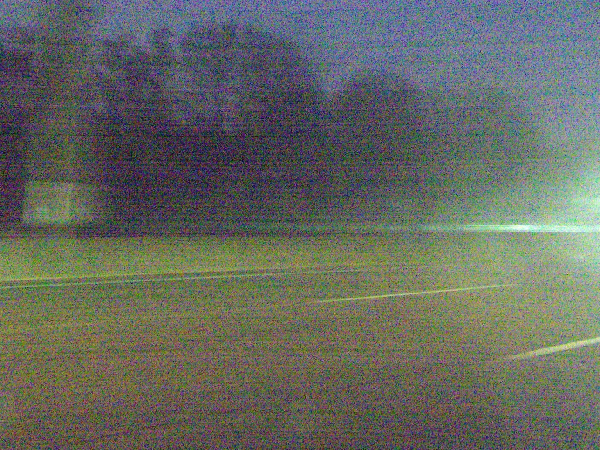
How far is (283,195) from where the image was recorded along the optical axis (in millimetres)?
49070

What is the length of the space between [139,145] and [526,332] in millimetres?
40573

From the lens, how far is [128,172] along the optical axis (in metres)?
40.4

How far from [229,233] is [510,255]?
13352 mm

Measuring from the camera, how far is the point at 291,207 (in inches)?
1873

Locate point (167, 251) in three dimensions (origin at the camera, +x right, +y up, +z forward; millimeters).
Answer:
(-3585, -682, 12171)

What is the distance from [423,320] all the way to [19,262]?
8.92m

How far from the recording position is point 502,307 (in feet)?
27.1

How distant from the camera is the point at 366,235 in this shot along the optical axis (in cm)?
1618

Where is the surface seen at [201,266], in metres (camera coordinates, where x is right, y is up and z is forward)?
(-2.73, -1.09, 12.51)

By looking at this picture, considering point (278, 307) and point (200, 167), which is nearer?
point (278, 307)

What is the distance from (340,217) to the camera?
4948 cm

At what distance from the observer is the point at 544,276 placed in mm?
12823

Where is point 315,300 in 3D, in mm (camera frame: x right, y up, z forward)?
(263, -1303, 8319)

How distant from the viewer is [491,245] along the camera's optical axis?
2007 cm

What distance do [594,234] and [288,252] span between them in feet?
62.9

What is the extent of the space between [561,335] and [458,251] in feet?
41.8

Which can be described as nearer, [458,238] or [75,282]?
[75,282]

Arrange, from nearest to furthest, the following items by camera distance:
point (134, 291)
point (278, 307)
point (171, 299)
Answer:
point (278, 307) < point (171, 299) < point (134, 291)

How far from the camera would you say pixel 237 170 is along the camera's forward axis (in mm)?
47351

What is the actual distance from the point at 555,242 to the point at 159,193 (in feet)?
103

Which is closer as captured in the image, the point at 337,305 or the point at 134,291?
the point at 337,305

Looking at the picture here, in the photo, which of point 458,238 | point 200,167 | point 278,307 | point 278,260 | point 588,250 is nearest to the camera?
point 278,307
